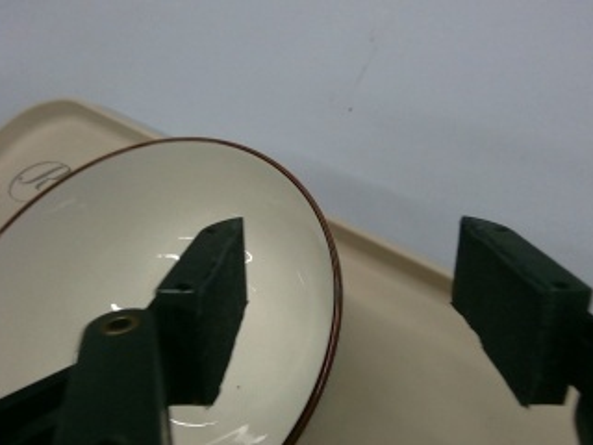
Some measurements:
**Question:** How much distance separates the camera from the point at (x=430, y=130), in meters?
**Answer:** 0.202

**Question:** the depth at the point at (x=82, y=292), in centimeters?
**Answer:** 14.1

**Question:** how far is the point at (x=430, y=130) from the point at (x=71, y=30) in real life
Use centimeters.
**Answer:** 29.3

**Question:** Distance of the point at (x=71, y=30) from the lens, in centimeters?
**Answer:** 32.4

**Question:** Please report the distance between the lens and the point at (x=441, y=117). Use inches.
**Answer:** 8.1

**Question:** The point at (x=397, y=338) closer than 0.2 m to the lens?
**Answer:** Yes.

